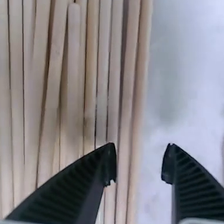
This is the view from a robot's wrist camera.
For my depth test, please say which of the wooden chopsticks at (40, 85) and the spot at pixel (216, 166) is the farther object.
the spot at pixel (216, 166)
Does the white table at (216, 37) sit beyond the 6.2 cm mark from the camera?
yes
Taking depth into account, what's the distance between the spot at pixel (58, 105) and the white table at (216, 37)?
9.3 cm
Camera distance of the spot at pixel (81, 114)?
14.0 cm
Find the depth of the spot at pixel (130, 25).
13.3 cm
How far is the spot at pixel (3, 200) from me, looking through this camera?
14.4 cm
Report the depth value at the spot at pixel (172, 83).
14.3 cm
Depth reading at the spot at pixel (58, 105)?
13.9 cm
